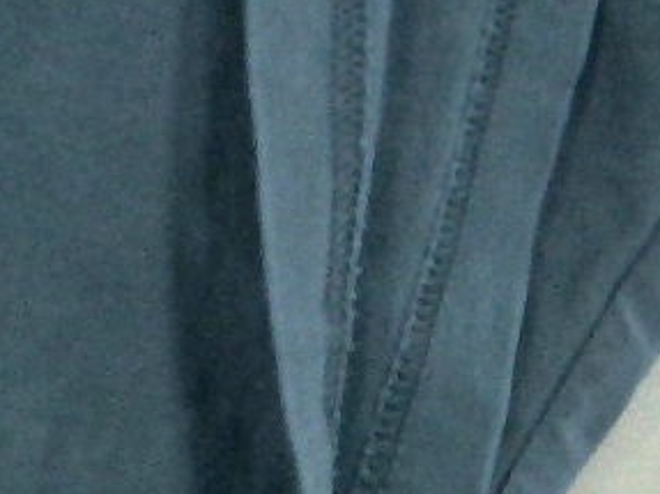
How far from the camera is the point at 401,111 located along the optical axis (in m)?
0.182

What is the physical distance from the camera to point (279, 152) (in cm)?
17.3

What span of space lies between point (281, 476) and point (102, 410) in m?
0.030

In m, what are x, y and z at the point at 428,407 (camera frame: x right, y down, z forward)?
(0.016, 0.026, 0.173)

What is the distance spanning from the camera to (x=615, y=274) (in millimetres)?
191

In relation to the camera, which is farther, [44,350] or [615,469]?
[615,469]

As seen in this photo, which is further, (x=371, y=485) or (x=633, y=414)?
(x=633, y=414)

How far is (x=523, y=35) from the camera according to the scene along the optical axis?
194 mm

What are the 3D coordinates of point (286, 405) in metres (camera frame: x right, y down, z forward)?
(-0.007, 0.025, 0.166)

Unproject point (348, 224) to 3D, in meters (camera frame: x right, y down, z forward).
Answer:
(0.003, -0.004, 0.175)

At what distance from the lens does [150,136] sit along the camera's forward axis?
6.89 inches

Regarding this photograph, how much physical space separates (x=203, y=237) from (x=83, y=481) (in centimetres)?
4.4

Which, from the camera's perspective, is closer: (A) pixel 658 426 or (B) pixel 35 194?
(B) pixel 35 194

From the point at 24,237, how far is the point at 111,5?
0.136ft

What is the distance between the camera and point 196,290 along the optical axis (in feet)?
0.561

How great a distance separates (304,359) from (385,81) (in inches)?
1.94

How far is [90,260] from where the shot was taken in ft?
0.553

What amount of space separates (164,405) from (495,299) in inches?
2.30

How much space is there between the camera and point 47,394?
163 mm

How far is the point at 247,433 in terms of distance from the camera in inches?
6.58

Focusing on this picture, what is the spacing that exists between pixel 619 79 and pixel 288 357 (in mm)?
80
